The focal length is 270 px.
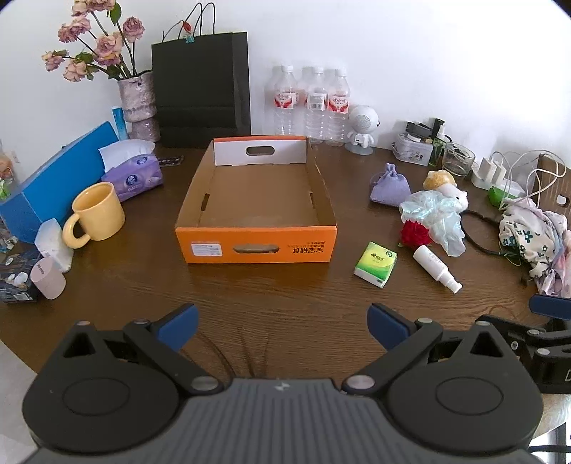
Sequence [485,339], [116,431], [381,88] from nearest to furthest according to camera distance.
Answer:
[116,431] → [485,339] → [381,88]

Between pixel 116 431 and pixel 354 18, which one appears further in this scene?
pixel 354 18

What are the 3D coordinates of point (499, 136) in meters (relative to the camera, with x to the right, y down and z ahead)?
(0.699, -0.335, 0.607)

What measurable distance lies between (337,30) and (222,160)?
460mm

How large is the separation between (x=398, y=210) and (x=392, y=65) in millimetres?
417

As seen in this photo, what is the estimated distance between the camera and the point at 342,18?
0.50 m

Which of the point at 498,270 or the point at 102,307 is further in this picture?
the point at 498,270

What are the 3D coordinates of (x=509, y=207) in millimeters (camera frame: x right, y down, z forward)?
(531, -76, 457)

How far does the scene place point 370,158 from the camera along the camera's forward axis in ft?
2.20

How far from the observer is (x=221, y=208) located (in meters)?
0.49

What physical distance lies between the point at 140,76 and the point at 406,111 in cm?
77.0

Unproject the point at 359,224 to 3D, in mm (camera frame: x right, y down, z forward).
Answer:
(137, -28, 469)

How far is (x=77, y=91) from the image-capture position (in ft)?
2.29

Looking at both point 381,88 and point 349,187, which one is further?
point 381,88

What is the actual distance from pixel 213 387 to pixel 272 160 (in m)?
0.60

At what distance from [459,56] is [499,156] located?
369 mm

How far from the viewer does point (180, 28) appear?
54.0 cm

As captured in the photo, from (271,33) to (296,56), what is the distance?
0.322ft

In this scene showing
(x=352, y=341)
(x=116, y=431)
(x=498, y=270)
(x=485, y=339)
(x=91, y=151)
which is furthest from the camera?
(x=91, y=151)

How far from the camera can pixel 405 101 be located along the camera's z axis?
62.6cm

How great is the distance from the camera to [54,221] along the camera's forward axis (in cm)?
34.2

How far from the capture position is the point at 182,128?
66.4cm

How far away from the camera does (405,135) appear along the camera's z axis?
2.178ft
